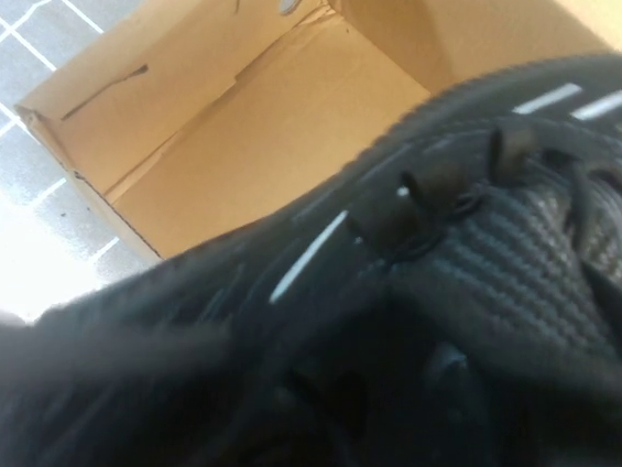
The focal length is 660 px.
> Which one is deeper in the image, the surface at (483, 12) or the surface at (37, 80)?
The surface at (37, 80) is deeper.
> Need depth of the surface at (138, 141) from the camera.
That's 36 cm.
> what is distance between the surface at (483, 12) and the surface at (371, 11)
Looks like 8 cm.
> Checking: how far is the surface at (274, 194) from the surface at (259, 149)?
Somewhere around 3 cm.
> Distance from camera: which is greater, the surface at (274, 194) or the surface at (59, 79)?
The surface at (274, 194) is the farther one.
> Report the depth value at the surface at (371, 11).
It's roughly 39 cm from the lens.
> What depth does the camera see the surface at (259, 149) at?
Close to 39 cm.
